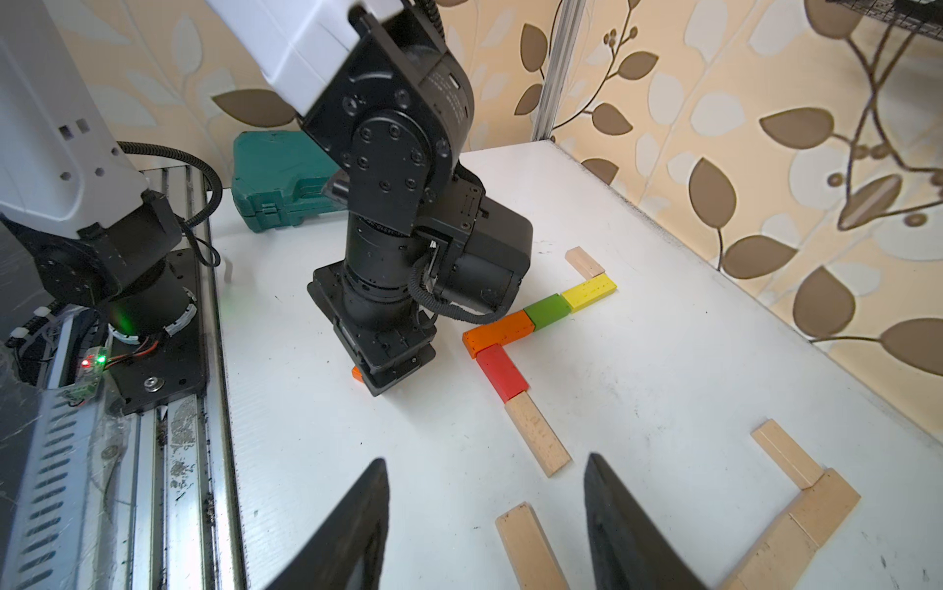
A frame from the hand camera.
Q: So is the pale plank left of the fingers, or right of them? Return JSON.
A: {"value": "right"}
Q: How far must I push the gripper forward so the fingertips line up with the pale plank? I need it in meters. Return JSON.
A: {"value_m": 0.091}
